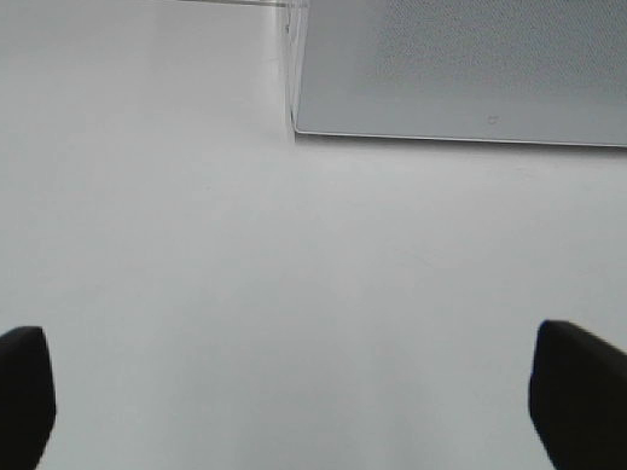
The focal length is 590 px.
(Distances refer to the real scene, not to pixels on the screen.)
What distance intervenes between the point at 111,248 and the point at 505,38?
12.74 inches

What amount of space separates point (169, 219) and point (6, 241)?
0.115m

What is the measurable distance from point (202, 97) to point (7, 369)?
47.4cm

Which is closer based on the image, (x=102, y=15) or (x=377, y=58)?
(x=377, y=58)

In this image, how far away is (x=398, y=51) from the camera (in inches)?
17.28

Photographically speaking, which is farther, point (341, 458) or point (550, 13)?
point (550, 13)

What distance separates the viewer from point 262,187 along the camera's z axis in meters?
0.480

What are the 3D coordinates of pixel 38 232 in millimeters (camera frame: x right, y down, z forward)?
(-202, -2, 435)

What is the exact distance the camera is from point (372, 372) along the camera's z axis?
383mm

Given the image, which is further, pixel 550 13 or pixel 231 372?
pixel 550 13

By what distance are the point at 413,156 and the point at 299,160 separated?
99 mm

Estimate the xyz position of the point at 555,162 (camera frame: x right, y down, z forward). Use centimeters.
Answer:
(20.6, -6.2, 51.6)

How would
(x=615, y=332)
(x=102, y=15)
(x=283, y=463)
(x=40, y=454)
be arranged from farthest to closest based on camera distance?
(x=102, y=15) > (x=615, y=332) > (x=283, y=463) > (x=40, y=454)

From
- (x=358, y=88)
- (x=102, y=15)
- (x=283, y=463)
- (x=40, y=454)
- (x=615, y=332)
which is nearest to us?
(x=40, y=454)

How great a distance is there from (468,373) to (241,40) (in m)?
0.405

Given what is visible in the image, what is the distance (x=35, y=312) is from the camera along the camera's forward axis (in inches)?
15.46

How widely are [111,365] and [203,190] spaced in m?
0.159

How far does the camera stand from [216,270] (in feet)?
1.396

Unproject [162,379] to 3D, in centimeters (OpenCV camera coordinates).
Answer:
(-9.3, 8.9, 36.9)

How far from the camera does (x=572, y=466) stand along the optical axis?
0.365 feet

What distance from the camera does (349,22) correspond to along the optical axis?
1.364 ft

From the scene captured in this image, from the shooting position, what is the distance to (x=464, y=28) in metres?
0.427

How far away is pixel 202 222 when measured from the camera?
0.452 metres
